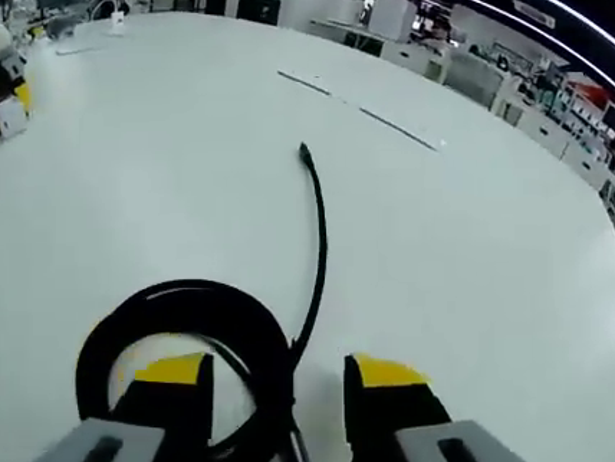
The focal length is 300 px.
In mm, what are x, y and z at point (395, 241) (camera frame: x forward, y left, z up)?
(206, -62, -7)

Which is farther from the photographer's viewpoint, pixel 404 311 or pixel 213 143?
pixel 213 143

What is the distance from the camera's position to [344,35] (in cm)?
292.0

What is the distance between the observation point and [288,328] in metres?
0.14

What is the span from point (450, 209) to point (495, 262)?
0.07 metres

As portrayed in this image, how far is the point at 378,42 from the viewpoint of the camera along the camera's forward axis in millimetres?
2160

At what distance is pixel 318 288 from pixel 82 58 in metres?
0.70

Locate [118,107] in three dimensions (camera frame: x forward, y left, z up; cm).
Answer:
(27.8, 21.4, 14.3)

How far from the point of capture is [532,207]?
0.32 meters

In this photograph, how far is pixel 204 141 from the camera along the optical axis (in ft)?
0.81

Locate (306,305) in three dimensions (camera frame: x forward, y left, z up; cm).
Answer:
(15.3, 0.0, -3.8)

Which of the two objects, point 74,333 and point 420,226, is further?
point 420,226

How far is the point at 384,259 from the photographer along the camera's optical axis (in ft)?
0.62

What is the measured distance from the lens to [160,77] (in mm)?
371

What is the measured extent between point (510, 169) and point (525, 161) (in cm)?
12.2

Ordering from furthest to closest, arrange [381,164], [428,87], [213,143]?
[428,87] → [381,164] → [213,143]

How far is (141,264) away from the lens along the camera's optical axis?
14.5 cm

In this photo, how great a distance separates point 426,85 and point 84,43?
38.75 inches

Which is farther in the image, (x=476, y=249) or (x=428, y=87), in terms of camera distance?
(x=428, y=87)

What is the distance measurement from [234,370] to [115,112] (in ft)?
0.98

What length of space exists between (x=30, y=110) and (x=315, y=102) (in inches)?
15.61

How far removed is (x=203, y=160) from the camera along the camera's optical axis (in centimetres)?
22.8

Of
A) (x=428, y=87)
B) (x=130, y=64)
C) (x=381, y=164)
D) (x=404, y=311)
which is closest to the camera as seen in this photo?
(x=404, y=311)
